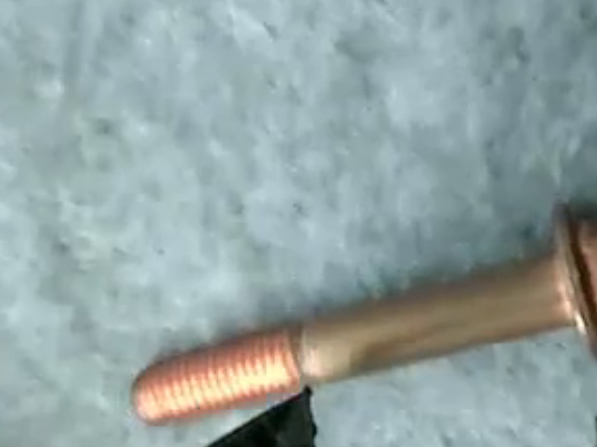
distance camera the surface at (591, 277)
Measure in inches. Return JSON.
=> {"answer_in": 4.5}
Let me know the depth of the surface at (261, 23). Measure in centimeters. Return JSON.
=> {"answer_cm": 12.4}
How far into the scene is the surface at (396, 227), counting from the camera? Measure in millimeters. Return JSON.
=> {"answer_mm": 129}
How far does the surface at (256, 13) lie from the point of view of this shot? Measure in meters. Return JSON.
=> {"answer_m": 0.123}
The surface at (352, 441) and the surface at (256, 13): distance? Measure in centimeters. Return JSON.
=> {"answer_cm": 6.4}
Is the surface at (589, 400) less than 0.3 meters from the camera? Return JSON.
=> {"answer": true}
